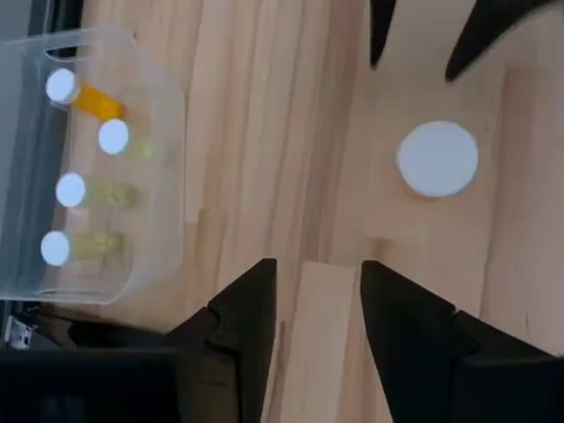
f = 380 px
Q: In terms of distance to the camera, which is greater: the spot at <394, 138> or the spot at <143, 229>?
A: The spot at <143, 229>.
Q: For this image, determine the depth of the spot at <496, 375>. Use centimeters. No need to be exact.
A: 5 cm.
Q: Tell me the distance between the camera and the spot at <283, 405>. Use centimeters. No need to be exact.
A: 30 cm.
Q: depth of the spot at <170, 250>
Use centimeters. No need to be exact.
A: 33 cm.
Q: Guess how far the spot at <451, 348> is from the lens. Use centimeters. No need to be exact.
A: 6 cm.
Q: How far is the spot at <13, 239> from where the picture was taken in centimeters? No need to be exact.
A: 33 cm.
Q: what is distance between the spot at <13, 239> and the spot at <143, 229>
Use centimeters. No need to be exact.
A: 11 cm.
